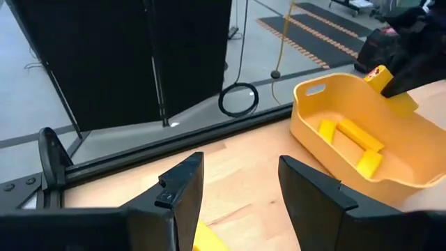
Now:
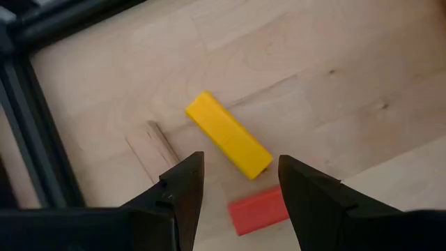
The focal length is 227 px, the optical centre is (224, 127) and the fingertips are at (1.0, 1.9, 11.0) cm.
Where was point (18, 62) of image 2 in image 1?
[59, 192]
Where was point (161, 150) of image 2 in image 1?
out of view
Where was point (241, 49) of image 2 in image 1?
[215, 189]
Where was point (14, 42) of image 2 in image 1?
[65, 180]
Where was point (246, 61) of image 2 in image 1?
[218, 196]
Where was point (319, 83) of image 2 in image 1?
[265, 209]
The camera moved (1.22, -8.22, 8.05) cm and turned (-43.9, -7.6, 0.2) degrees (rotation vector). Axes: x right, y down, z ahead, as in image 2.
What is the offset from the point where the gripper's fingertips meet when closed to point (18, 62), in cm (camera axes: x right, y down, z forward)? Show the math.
Same point in image 1: (59, 192)
Lens distortion: small
Corrected for the turn = (59, 192) rotated by (43.9, 7.6, -0.2) degrees = (90, 9)
Disparity in x = 90 - 18 = 72 px
Pixels from centre = 90 - 224 = -134 px
Depth = (focal length * move right - pixels from centre * move ahead) / disparity = (227 * 1.22 - (-134) * 8.05) / 72 = (276.94 - (-1078.7)) / 72 = 1355.64 / 72 = 18.8 cm
Right of the camera: about -17.3 cm
Down from the camera: about -5.5 cm
From the fingertips = (right, down, depth) - fingertips = (-17.3, -5.5, 18.8) - (1.0, 1.9, 11.0) = (-18.3, -7.4, 7.8) cm
If I closed now, would that point be between the fingertips? no
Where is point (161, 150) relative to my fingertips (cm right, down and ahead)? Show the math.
Same point in image 1: out of view, so can't triangulate
Depth: about 17.7 cm
Right of the camera = (x - centre x) * depth / focal length = (161 - 224) * 17.7 / 227 = -4.9 cm
Down from the camera = (y - centre y) * depth / focal length = (150 - 127) * 17.7 / 227 = 1.8 cm
From the fingertips = (right, down, depth) - fingertips = (-4.9, 1.8, 17.7) - (1.0, 1.9, 11.0) = (-5.9, -0.1, 6.7) cm
If I closed now, would that point be between the fingertips? no
